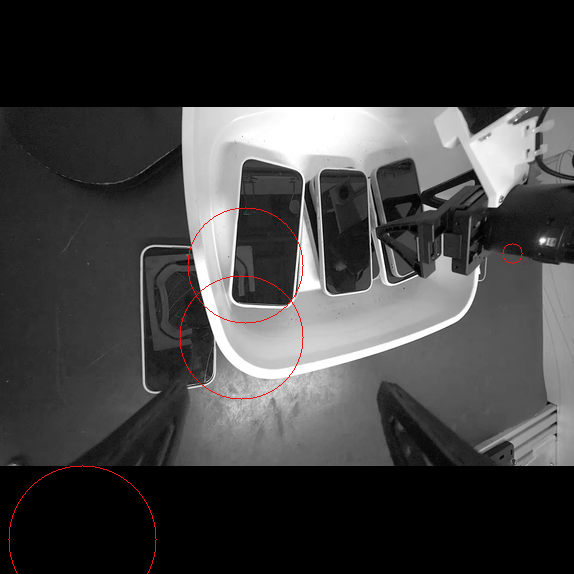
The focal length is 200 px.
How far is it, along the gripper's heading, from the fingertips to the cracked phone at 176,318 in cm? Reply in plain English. Close to 11.9cm.
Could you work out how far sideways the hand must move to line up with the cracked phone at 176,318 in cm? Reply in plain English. It's 11.9cm left.
